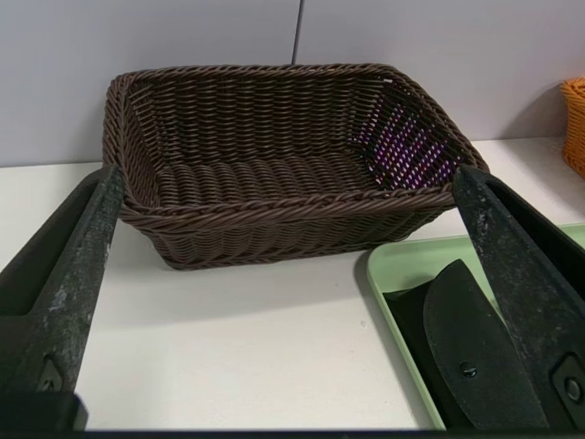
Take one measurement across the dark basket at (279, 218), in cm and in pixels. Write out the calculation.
Real size ≈ 19.0 cm
Edges: (286, 65), (304, 258)
Apparent size = √((304 - 286)² + (258 - 65)²) = 194 px
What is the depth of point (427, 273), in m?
0.39
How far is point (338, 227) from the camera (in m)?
0.35
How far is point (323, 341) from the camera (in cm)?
33.8
